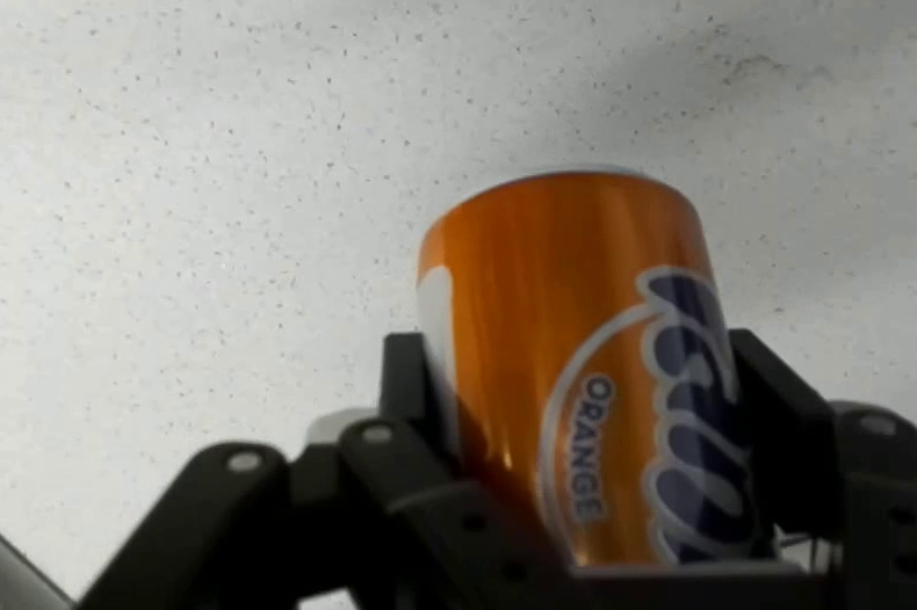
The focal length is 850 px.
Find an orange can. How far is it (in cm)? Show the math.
Location: (580, 284)
Endpoints: (441, 396), (731, 351)
Apparent size = sqrt((731 - 441)^2 + (396 - 351)^2) = 293 px
True size: about 4.9 cm
Depth = focal length * true size / apparent size = 850 * 4.9 / 293 = 14.2 cm
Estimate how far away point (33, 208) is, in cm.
42.5
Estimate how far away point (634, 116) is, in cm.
40.0
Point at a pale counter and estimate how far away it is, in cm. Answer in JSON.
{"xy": [128, 158], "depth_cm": 41.1}
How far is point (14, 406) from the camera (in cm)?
49.7
